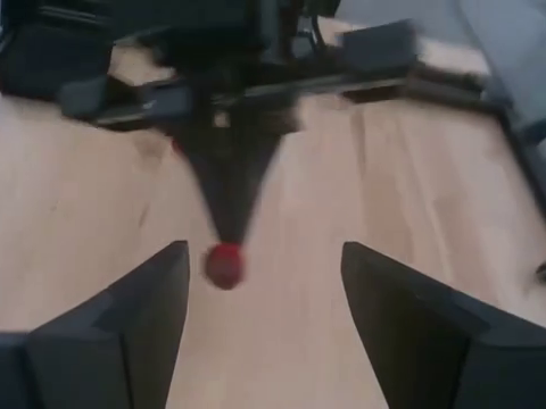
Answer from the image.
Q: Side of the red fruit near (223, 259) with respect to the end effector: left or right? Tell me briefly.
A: The red fruit near (223, 259)? left.
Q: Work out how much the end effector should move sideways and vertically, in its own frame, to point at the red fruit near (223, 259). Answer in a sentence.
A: Go 11 mm to the left and 27 mm down.
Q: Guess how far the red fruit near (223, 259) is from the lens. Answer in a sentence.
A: That's 168 mm.
